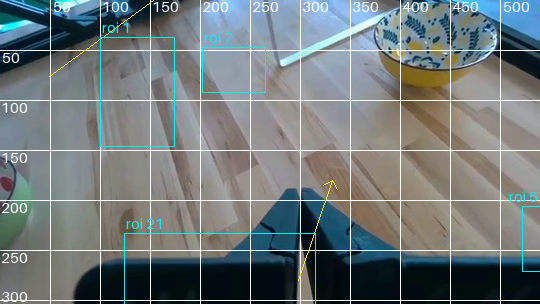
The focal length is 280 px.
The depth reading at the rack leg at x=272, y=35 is 34.9 cm.
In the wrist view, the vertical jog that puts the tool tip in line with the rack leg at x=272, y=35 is 7.4 cm up.
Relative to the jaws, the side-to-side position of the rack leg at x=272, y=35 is 1.5 cm to the left.
